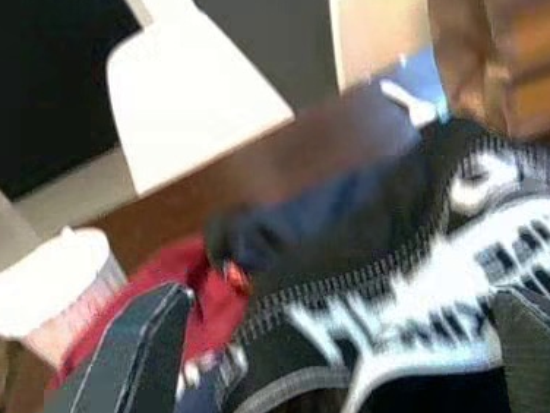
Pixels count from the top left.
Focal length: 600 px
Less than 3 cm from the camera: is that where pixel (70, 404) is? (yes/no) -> No.
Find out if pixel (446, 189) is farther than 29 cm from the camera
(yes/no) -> No.
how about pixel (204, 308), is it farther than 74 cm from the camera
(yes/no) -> No.
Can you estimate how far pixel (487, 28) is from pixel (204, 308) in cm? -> About 26.6 cm.
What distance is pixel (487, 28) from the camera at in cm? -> About 40.4 cm.
